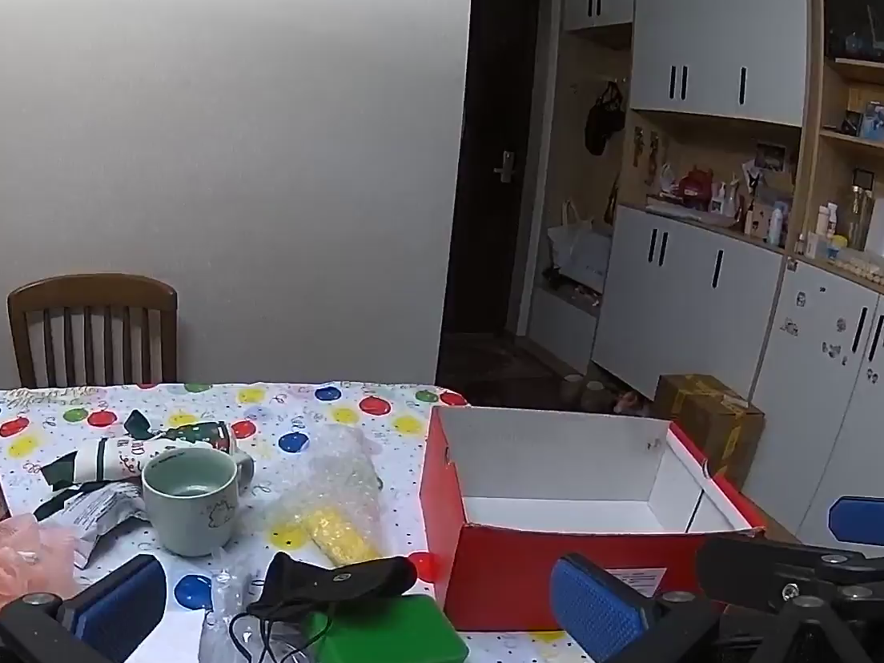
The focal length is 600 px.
Find the black pouch. Give the pixel, then the depth in centimetres.
[342, 584], 41.4 cm

Find the grey packet and give the pixel.
[102, 520]

Estimate depth: the wooden chair.
Approx. 133.6 cm.

